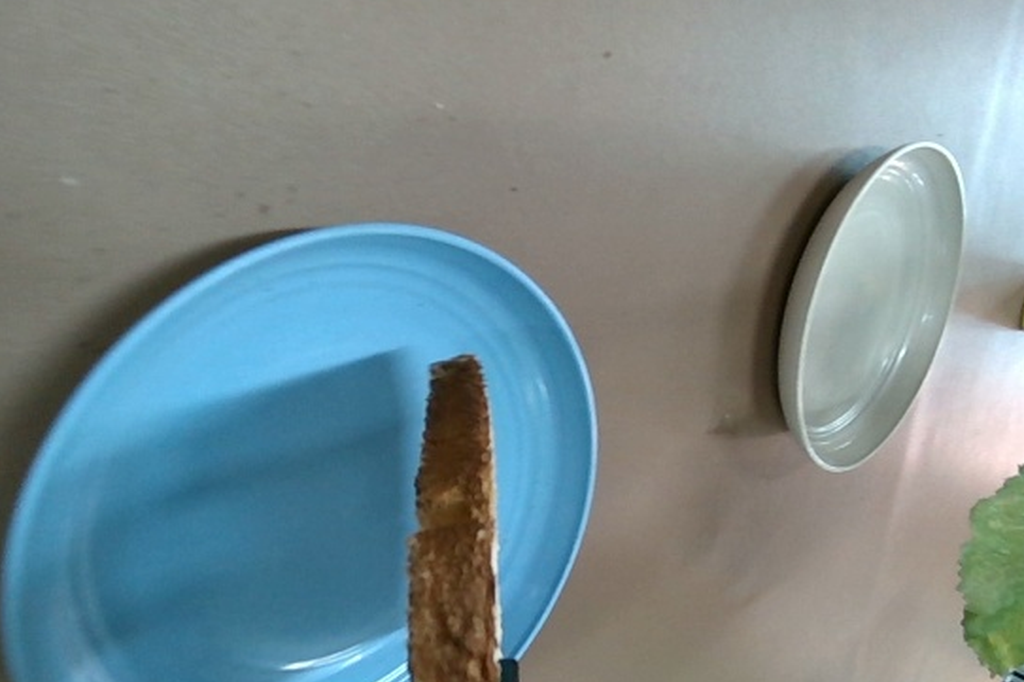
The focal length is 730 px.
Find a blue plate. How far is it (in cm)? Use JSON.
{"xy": [203, 597], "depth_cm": 22.7}
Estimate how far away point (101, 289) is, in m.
0.191
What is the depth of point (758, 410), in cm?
43.6
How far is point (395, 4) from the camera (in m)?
0.220
